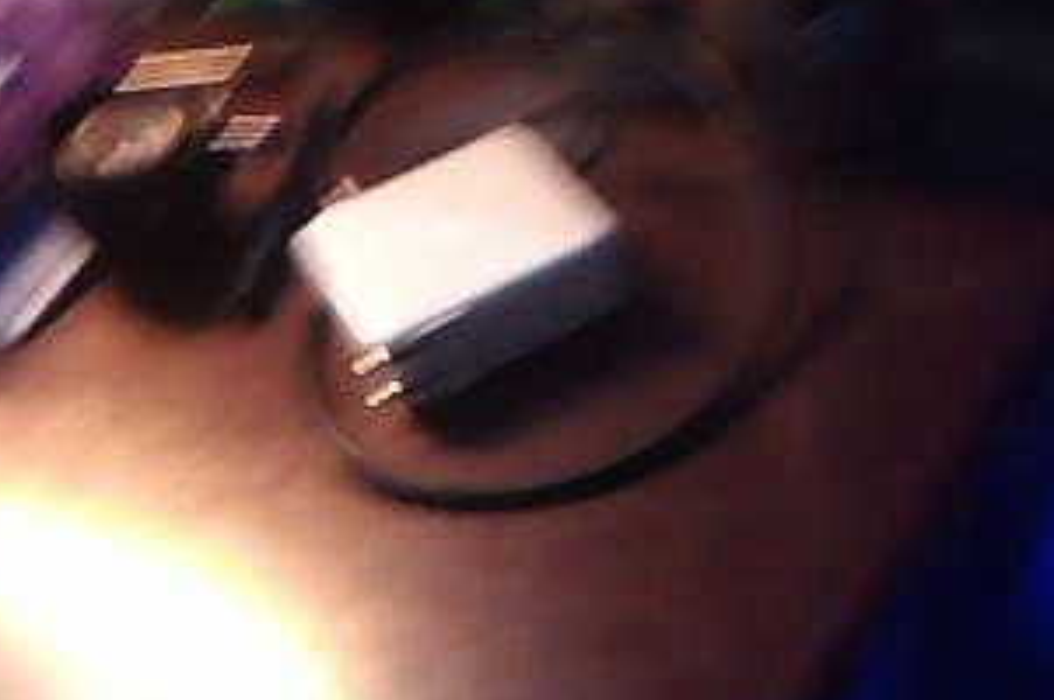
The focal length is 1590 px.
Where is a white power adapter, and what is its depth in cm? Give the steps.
Pixel: (449, 264)
Edges: (334, 327), (596, 193)
Apparent size = sqrt((596 - 334)**2 + (327 - 193)**2) = 294 px
True size ~ 8.7 cm
Distance from the camera = focal length * true size / apparent size = 1590 * 8.7 / 294 = 47.1 cm
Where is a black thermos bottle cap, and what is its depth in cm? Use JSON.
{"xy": [162, 194], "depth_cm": 54.1}
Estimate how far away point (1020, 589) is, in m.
0.412
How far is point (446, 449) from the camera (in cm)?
43.8
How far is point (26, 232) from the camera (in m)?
0.585
